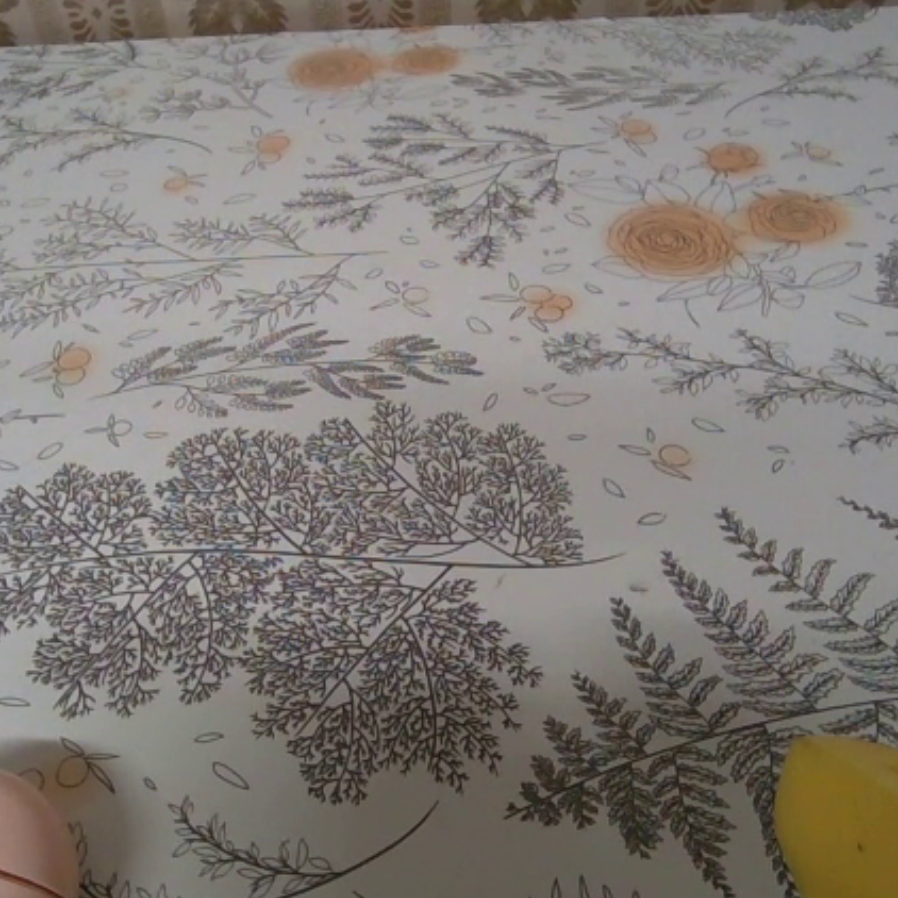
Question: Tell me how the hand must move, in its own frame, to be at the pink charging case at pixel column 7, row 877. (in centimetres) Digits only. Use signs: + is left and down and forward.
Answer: [6.0, 5.0, 2.8]

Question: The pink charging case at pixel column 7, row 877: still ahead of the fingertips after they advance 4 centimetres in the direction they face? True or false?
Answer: False

